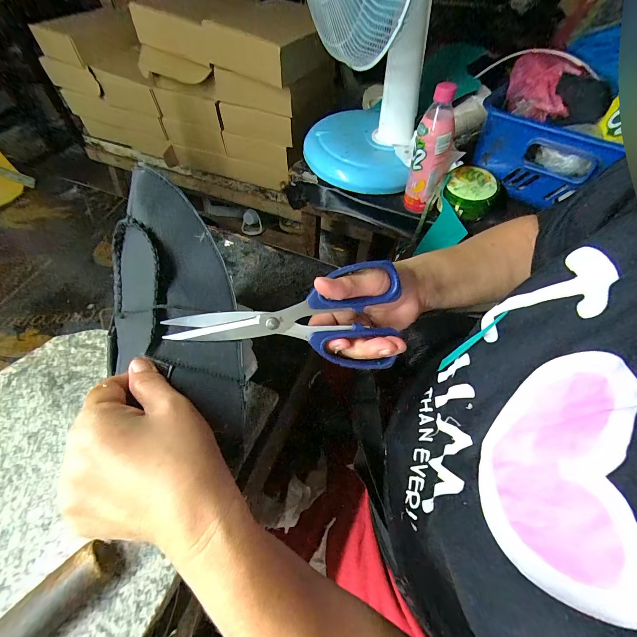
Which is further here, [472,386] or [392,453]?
[392,453]

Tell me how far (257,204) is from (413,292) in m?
0.884

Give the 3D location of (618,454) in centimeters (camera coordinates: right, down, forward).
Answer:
(13.0, 5.9, 13.4)

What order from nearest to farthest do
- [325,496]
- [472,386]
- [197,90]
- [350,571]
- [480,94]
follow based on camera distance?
[472,386] → [350,571] → [325,496] → [480,94] → [197,90]

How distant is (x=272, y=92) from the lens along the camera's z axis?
69.9cm

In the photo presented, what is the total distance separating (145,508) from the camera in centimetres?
16.0

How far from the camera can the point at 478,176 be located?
0.580 m

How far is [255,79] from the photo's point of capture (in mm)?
679

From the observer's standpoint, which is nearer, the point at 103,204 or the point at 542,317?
the point at 542,317

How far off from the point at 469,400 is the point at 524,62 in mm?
671

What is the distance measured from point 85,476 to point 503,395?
25.9 cm

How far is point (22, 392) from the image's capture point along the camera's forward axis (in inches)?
12.22

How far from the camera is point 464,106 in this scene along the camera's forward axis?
62.6 cm

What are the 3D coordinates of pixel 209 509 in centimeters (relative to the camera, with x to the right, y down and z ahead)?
(-5.6, 9.9, 16.0)

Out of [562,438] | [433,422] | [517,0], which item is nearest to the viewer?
[562,438]

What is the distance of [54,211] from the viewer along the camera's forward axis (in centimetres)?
50.0

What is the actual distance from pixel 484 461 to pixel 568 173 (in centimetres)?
53.3

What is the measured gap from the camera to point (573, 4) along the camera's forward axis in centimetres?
73.3

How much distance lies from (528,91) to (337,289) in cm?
58.3

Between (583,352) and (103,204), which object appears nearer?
(583,352)

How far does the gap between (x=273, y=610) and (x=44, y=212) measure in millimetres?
628

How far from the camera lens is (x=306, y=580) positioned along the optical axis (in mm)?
183

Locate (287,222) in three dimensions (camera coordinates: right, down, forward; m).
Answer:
(-0.116, -0.352, 1.142)
